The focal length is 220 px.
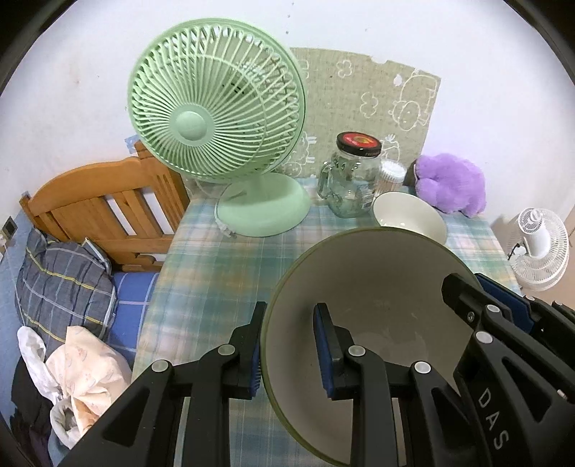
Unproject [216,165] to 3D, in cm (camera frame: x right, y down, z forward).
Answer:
(-8.2, -9.5, 22.4)

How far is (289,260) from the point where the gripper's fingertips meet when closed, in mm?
202

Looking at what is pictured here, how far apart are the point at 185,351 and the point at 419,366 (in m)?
0.268

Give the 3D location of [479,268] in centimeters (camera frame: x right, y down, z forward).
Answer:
(36.7, 3.6, 31.1)

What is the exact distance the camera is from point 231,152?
8.15 inches

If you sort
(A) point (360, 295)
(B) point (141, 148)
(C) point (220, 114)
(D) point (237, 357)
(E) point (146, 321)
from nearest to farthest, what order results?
(D) point (237, 357) → (A) point (360, 295) → (C) point (220, 114) → (E) point (146, 321) → (B) point (141, 148)

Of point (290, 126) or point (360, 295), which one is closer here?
point (360, 295)

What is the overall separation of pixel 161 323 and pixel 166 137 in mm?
242

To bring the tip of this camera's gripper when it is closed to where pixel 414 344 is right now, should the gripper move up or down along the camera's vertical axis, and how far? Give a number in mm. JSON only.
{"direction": "down", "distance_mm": 31}

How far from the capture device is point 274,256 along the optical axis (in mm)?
336

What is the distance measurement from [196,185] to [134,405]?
518mm

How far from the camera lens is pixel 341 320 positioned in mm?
142

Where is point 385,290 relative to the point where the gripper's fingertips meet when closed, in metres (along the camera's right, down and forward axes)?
(0.063, -0.008, 0.005)

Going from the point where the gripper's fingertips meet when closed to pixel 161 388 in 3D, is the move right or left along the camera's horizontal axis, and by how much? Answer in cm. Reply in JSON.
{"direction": "left", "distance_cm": 4.2}

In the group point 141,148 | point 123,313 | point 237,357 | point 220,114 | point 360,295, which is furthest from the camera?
point 123,313

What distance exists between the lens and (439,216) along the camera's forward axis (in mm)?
295

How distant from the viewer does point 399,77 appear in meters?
0.279

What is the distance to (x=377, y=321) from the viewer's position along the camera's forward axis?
0.141 m

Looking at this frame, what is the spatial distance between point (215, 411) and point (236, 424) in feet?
0.687

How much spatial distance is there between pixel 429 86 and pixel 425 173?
194 millimetres

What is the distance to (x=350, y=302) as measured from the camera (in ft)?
0.456

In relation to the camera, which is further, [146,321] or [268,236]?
[268,236]

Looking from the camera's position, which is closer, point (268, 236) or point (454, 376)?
point (454, 376)

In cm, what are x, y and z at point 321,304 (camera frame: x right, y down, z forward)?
(1.7, 2.9, 11.4)

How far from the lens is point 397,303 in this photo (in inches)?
5.34

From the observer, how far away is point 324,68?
11.27 inches

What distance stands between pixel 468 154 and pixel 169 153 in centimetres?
61.7
